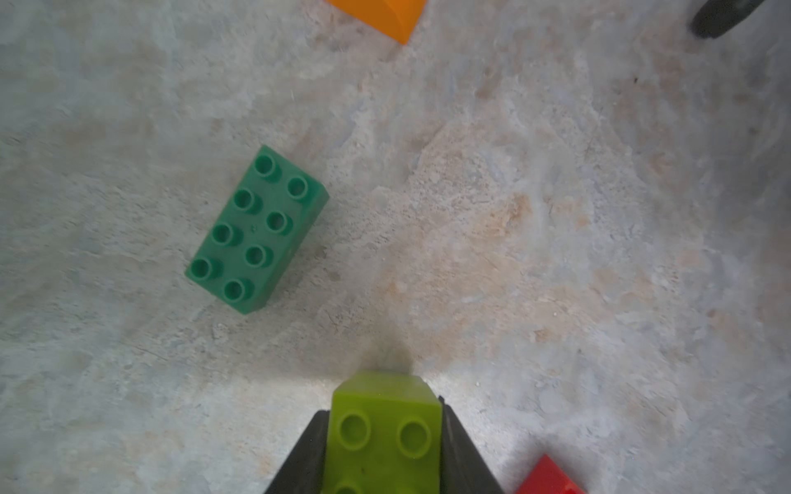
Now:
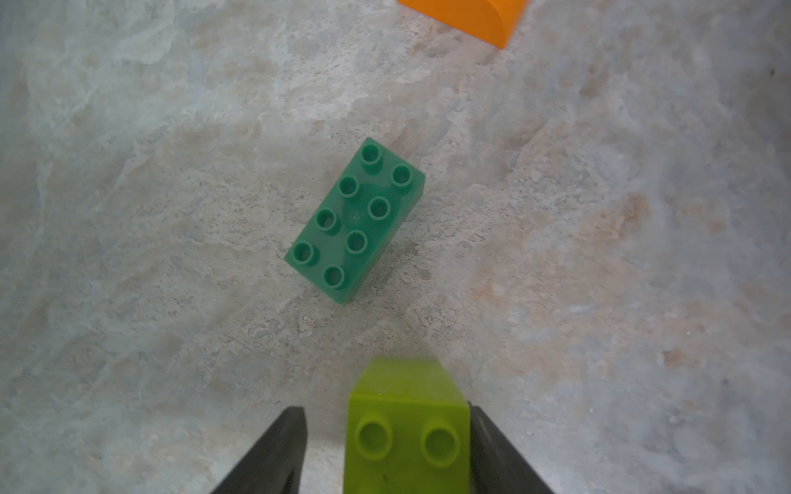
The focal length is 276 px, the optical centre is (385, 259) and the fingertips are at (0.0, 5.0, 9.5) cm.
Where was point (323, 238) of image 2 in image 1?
[222, 252]
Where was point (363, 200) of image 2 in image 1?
[261, 212]
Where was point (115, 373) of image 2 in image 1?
[18, 396]
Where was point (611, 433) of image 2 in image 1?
[493, 400]
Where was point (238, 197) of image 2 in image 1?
[135, 204]
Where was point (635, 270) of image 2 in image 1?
[516, 263]
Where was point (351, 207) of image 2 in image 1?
[250, 219]
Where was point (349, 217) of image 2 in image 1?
[248, 230]
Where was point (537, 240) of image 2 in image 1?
[436, 239]
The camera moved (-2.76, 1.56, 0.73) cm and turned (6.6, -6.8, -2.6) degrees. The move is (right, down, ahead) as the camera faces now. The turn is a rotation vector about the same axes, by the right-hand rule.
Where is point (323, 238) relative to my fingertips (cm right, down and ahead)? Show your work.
Same point in image 1: (222, 252)
Lens distortion: small
Without the rotation = (222, 252) rotated by (-6.6, 6.8, 2.6) degrees = (263, 277)
Disparity in x = 263 − 323 = -60 px
Pixels from centre = 263 − 385 = -122 px
Depth = (focal length × move right − pixels from centre × move ahead) / disparity = (276 × (-2.76) − (-122) × 0.73) / (-60) = (-761.76 − (-89.06)) / (-60) = -672.7 / (-60) = 11.2 cm
Right of the camera = (x − centre x) × depth / focal length = (323 − 385) × 11.2 / 276 = -2.5 cm
Down from the camera = (y − centre y) × depth / focal length = (238 − 259) × 11.2 / 276 = -0.9 cm
From the fingertips = (right, down, depth) − fingertips = (-2.5, -0.9, 11.2) − (0.0, 5.0, 9.5) = (-2.5, -5.9, 1.7) cm
Would closing now pinch that exact spot? no
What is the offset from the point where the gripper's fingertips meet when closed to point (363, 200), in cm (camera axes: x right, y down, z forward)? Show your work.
Same point in image 1: (261, 212)
Lens distortion: small
Without the rotation = (261, 212) rotated by (-6.6, 6.8, 2.6) degrees = (301, 241)
Disparity in x = 301 − 363 = -62 px
Pixels from centre = 301 − 385 = -84 px
Depth = (focal length × move right − pixels from centre × move ahead) / disparity = (276 × (-2.76) − (-84) × 0.73) / (-62) = (-761.76 − (-61.32)) / (-62) = -700.44 / (-62) = 11.3 cm
Right of the camera = (x − centre x) × depth / focal length = (363 − 385) × 11.3 / 276 = -0.9 cm
Down from the camera = (y − centre y) × depth / focal length = (200 − 259) × 11.3 / 276 = -2.4 cm
From the fingertips = (right, down, depth) − fingertips = (-0.9, -2.4, 11.3) − (0.0, 5.0, 9.5) = (-0.9, -7.4, 1.8) cm
Would closing now pinch that exact spot? no
